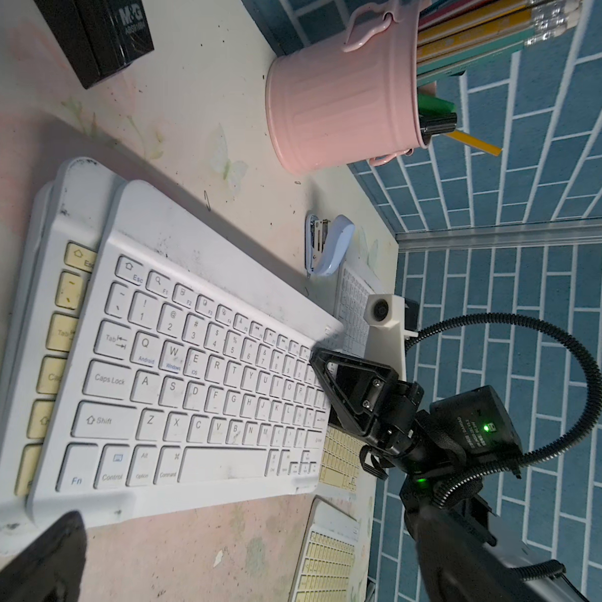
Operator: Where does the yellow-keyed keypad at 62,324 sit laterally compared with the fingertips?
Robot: 3.0 inches to the left
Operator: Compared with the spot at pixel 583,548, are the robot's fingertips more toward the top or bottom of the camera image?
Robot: Top
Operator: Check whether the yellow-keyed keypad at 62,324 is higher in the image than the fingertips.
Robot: Yes
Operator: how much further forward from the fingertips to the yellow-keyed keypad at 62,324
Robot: 2.3 inches
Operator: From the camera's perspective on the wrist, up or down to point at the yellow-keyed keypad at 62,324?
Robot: Up
